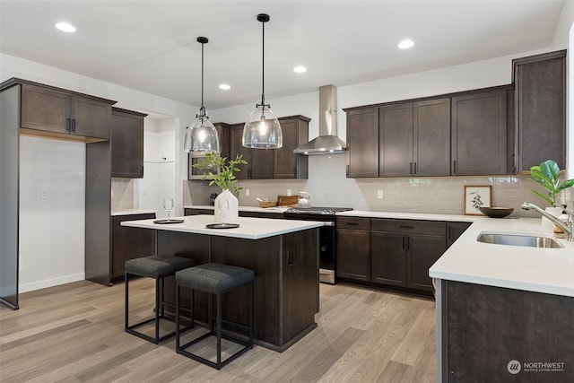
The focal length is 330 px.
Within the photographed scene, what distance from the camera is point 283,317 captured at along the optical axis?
2.60 meters

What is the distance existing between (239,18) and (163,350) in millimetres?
2855

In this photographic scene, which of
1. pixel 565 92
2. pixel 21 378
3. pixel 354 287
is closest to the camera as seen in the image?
pixel 21 378

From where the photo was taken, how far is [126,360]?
241 centimetres

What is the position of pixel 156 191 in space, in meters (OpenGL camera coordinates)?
(-2.69, 0.00, -6.89)

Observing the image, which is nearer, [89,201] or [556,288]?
[556,288]

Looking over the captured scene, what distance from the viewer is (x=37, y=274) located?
4125 millimetres

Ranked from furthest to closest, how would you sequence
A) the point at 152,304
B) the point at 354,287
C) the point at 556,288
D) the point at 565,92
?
the point at 354,287 → the point at 152,304 → the point at 565,92 → the point at 556,288

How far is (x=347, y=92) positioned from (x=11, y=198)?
4361 millimetres

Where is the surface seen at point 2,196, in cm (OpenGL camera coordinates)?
(-316, -6, -372)

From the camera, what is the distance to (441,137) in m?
4.02

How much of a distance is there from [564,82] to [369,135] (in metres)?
2.19

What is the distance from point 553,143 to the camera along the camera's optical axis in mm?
2656

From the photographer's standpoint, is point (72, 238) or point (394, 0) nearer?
point (394, 0)

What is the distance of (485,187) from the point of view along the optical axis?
4.02m

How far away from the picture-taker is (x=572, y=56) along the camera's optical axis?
2.54 m

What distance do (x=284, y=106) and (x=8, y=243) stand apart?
13.4 ft

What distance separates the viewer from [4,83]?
357 cm

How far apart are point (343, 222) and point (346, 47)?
208 centimetres

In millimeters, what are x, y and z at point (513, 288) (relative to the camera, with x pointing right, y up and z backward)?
(789, -337, -1166)

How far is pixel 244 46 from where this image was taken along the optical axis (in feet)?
11.7

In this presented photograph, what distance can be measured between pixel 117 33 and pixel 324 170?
10.5 feet

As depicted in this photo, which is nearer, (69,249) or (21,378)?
(21,378)
